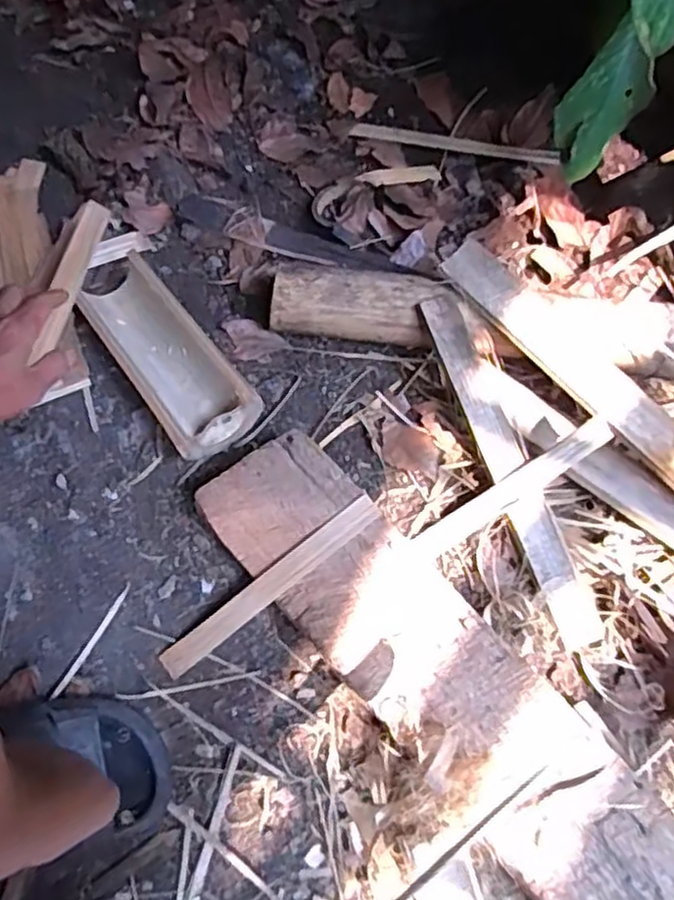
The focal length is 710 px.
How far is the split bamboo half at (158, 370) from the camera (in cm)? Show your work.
Edges: (104, 267), (229, 446)
Physical span: about 22.0 cm
Span in the image = sqrt((229 - 104)^2 + (446 - 267)^2) = 218 px
Distance from the camera = focal length * physical span / span in the image = 710 * 22.0 / 218 = 71.7 cm
